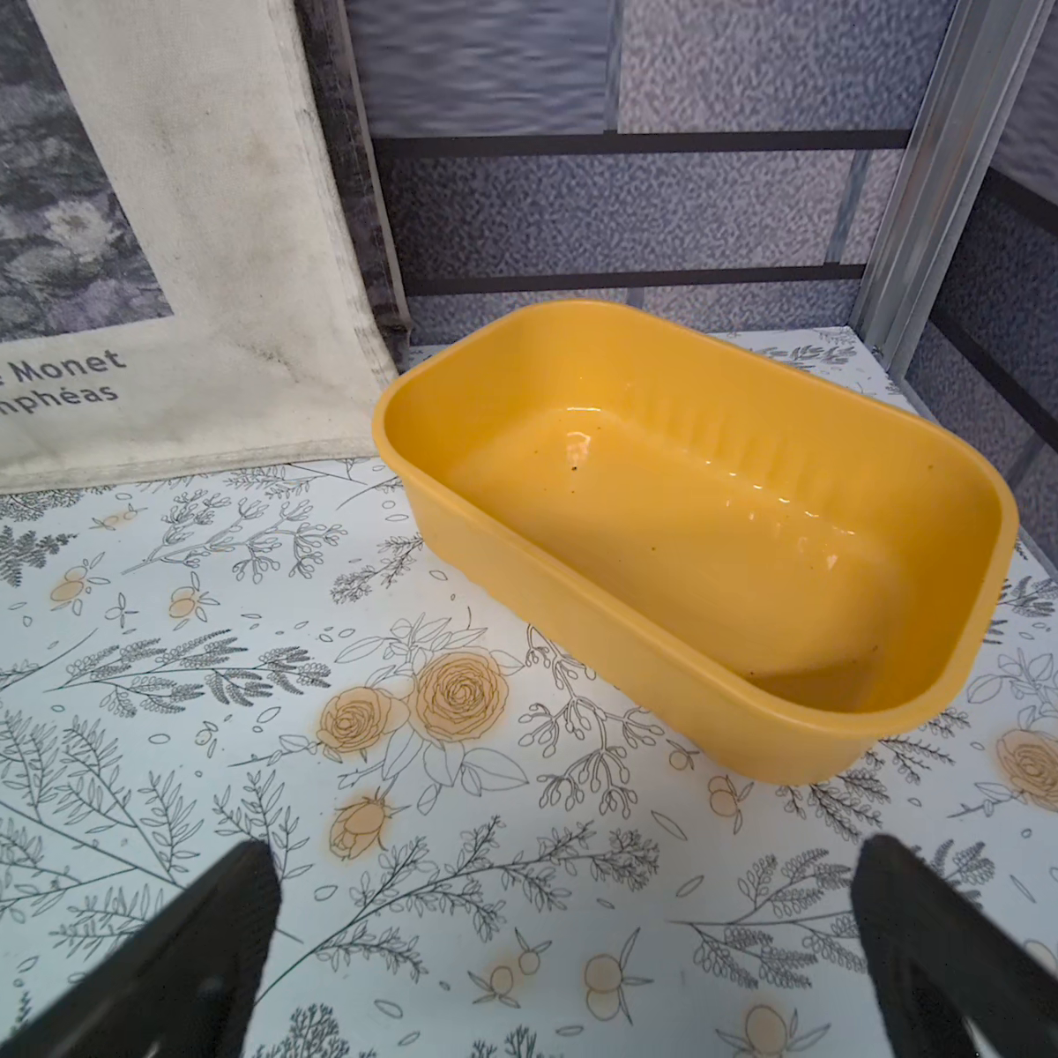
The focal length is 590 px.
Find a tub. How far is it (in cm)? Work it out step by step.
Location: (619, 668)
Endpoints: (374, 417), (978, 653)
Apparent span = sqrt((978 - 374)^2 + (653 - 417)^2) = 648 px
True span ≈ 23.0 cm
Depth = focal length * true span / apparent span = 590 * 23.0 / 648 = 20.9 cm
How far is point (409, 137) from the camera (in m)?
0.37
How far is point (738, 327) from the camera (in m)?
0.49
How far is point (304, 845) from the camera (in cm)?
20.3
